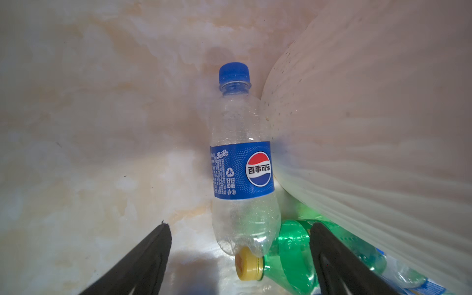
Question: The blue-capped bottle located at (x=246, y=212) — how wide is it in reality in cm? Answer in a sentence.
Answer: For the blue-capped bottle located at (x=246, y=212), the width is 5.3 cm.

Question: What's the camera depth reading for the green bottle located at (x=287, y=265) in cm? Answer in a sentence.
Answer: The camera is separated from the green bottle located at (x=287, y=265) by 15.2 cm.

